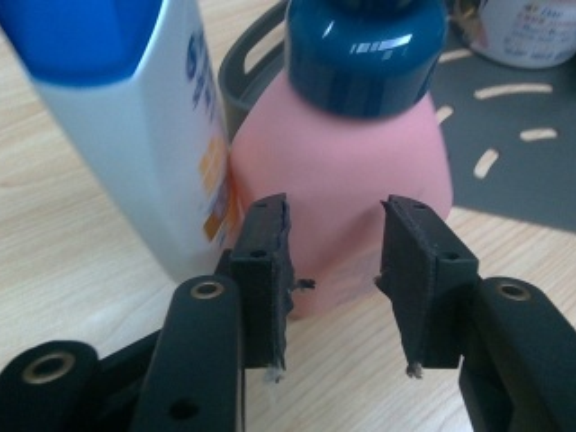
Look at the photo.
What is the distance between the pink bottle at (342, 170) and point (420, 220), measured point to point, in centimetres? 4.1 cm
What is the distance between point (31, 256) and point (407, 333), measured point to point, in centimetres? 18.9 cm
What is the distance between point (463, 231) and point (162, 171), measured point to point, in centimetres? 16.4 cm
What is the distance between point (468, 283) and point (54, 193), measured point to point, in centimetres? 21.6 cm
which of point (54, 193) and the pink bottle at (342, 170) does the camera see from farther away point (54, 193)
